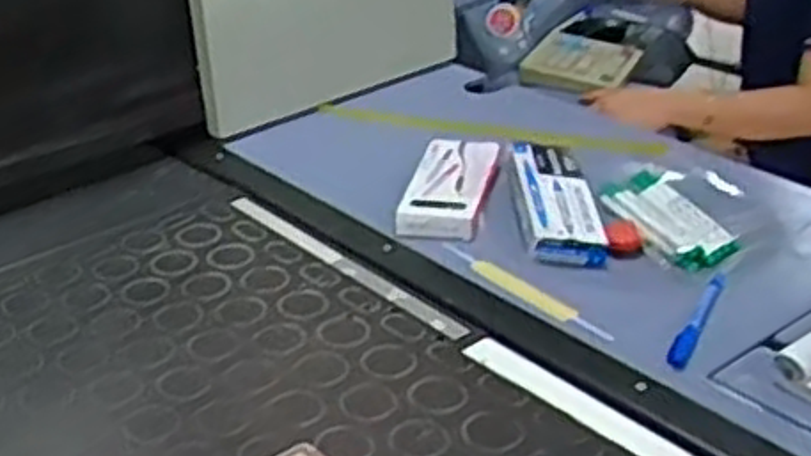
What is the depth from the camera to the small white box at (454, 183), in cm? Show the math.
Edges: (397, 235), (499, 144)
Actual span parallel to the image plane: about 13.3 cm
Span in the image = sqrt((499 - 397)^2 + (235 - 144)^2) = 137 px
Focal length: about 1100 px
Distance from the camera = focal length * actual span / span in the image = 1100 * 13.3 / 137 = 106.8 cm
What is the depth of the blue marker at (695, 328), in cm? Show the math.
Edges: (723, 274), (672, 367)
Actual span parallel to the image plane: about 8.3 cm
Span in the image = sqrt((723 - 672)^2 + (367 - 274)^2) = 106 px
Distance from the camera = focal length * actual span / span in the image = 1100 * 8.3 / 106 = 86.1 cm
